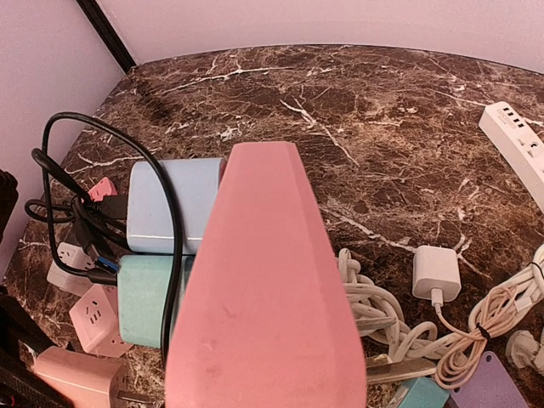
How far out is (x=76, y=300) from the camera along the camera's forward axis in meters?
0.335

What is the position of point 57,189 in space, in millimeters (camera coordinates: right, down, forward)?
(-411, -31, 479)

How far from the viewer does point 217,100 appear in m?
0.463

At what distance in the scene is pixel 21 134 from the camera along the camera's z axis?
0.458 m

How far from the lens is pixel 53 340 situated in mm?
311

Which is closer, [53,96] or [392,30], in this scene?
[392,30]

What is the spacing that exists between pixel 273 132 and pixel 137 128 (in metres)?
0.267

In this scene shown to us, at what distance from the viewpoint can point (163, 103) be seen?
507 mm

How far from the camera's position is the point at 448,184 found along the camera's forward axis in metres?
0.286

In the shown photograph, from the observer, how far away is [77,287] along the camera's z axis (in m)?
0.296

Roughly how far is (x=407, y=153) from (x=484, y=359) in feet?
0.797

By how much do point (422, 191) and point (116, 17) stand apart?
2.474 ft

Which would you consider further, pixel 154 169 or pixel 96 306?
pixel 96 306

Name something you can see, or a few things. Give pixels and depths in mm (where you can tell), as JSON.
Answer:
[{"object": "coiled white cord", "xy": [373, 323]}, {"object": "pink power strip", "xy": [263, 289], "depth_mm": 50}, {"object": "light blue block", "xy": [163, 204], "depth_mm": 116}]

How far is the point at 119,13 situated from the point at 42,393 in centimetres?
76.3

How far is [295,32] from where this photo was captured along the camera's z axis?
50.1cm

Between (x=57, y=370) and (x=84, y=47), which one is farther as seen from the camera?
(x=84, y=47)

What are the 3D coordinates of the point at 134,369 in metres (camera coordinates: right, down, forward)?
(-0.041, 0.052, 0.075)
